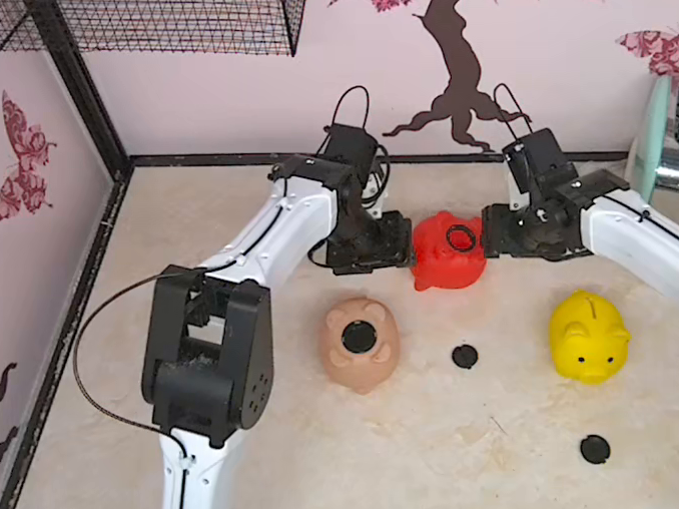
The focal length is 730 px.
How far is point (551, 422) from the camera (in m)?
0.934
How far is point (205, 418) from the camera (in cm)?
59.7
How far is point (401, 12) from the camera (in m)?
1.078
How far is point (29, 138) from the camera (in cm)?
101.5
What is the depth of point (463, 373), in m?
0.983
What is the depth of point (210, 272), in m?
0.603
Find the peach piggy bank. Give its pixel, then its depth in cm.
(361, 341), 90.8 cm
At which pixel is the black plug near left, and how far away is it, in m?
(360, 335), 0.913 m
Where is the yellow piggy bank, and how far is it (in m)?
(590, 344), 0.914 m
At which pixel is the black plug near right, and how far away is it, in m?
(597, 450), 0.908 m
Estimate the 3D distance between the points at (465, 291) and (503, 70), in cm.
37.2
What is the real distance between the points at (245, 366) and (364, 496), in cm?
37.2
